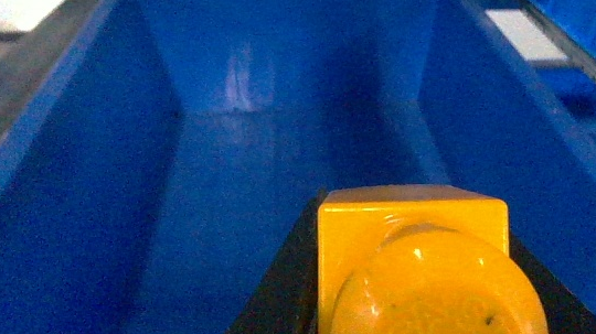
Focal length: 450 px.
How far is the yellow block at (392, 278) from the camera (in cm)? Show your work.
Actual size ≈ 3.2 cm
Edge pixels: (318, 278), (528, 278)
Apparent size = 528 − 318 = 210 px
Depth = focal length × actual size ÷ apparent size = 450 × 3.2 ÷ 210 = 6.9 cm
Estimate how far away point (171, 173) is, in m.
0.481
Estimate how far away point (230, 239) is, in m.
0.422
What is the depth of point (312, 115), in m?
0.558
